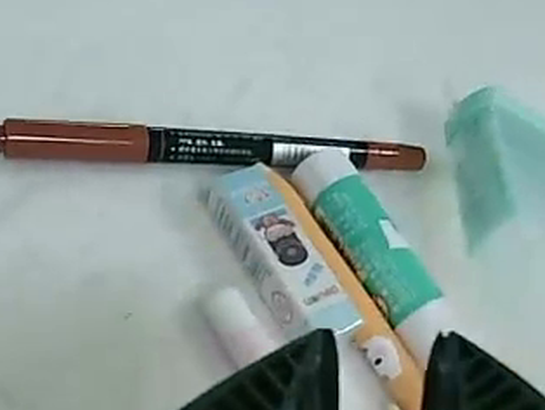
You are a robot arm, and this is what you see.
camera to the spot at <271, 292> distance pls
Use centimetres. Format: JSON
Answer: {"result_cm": 22.6}
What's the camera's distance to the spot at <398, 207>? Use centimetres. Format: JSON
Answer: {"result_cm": 27.0}
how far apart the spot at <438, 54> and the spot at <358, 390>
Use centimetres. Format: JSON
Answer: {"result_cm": 16.4}
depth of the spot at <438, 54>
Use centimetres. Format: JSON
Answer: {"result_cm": 32.8}
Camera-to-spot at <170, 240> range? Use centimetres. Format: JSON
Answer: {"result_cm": 23.5}
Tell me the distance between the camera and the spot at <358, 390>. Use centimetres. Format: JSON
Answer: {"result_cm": 22.3}
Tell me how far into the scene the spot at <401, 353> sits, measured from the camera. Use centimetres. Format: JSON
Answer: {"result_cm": 22.2}
